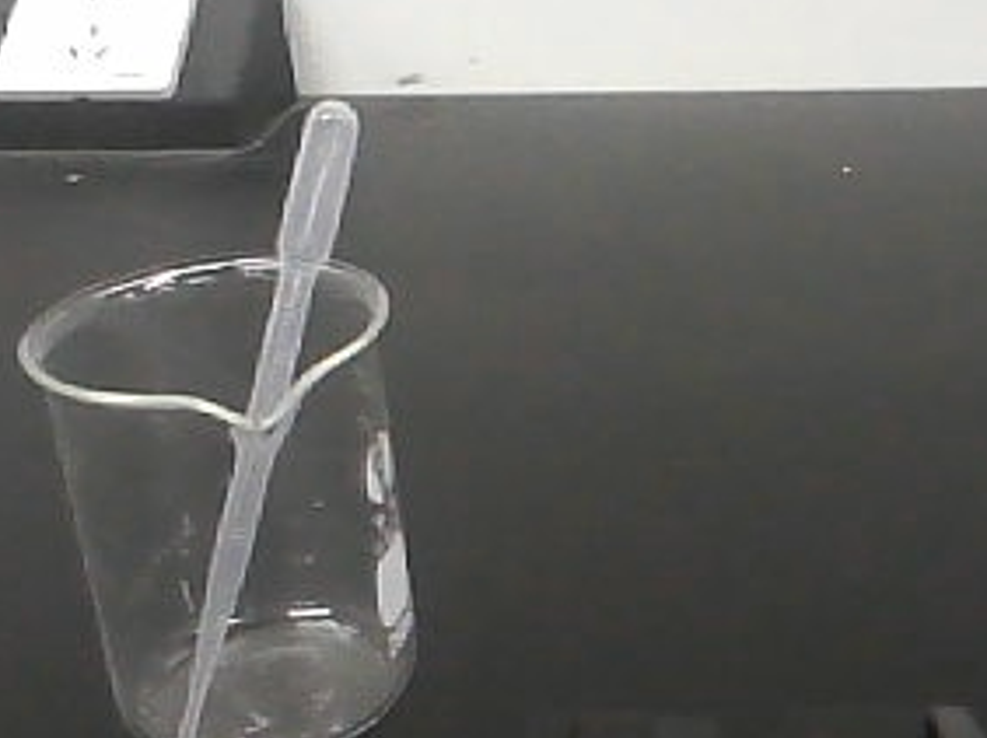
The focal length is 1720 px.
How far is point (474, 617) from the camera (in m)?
0.446
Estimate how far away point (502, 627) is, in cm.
44.3
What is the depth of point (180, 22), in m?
0.834
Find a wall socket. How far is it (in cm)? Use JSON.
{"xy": [99, 26], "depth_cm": 83.2}
